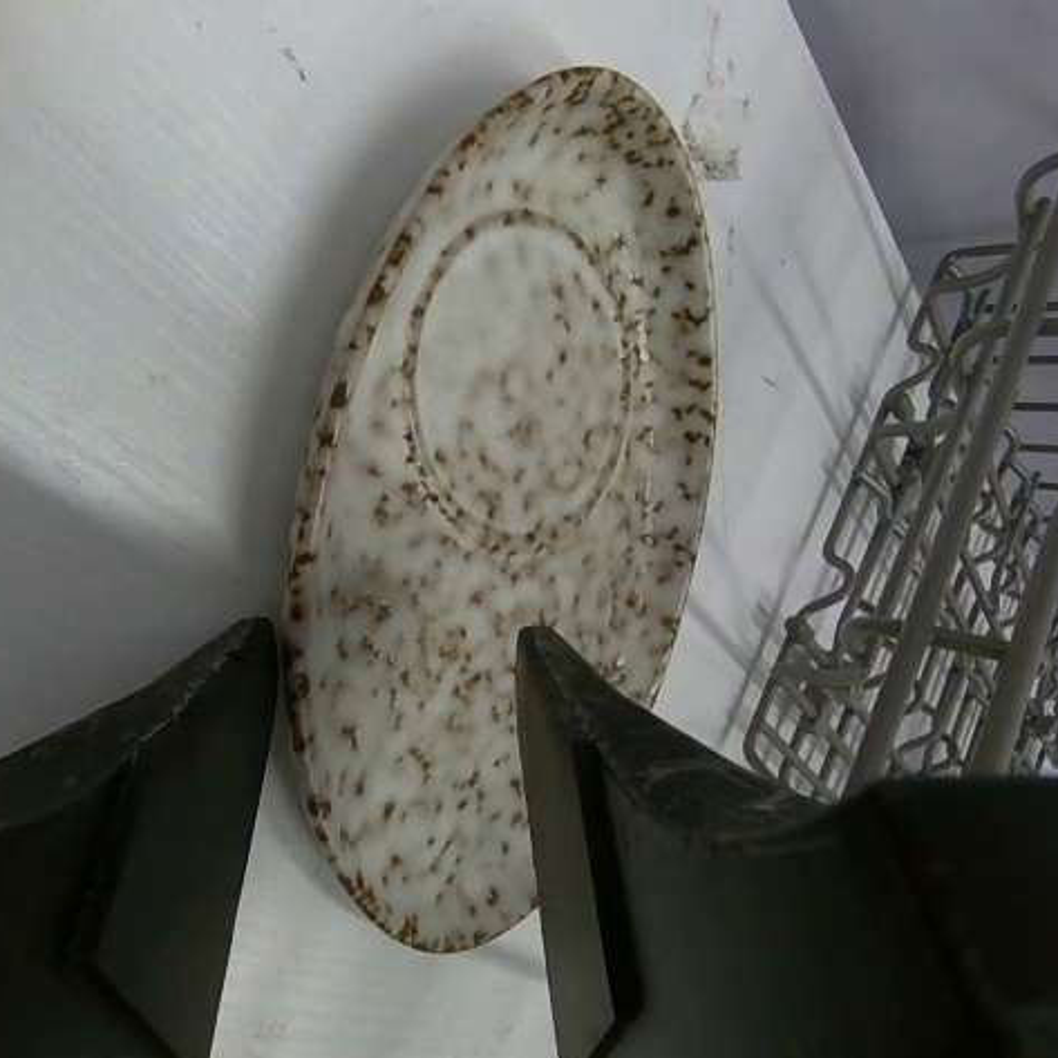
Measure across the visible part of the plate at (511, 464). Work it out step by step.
True size ≈ 16.7 cm
Edges: (400, 939), (601, 69)
Apparent size = √((601 − 400)² + (939 − 69)²) = 893 px
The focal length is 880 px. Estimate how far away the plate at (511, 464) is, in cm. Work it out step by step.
Depth = focal length × true size ÷ apparent size = 880 × 16.7 ÷ 893 = 16.5 cm
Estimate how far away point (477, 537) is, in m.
0.175
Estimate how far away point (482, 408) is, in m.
0.172
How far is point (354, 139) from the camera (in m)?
0.151
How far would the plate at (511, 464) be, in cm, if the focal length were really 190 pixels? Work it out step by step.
Depth = focal length × true size ÷ apparent size = 190 × 16.7 ÷ 893 = 3.6 cm
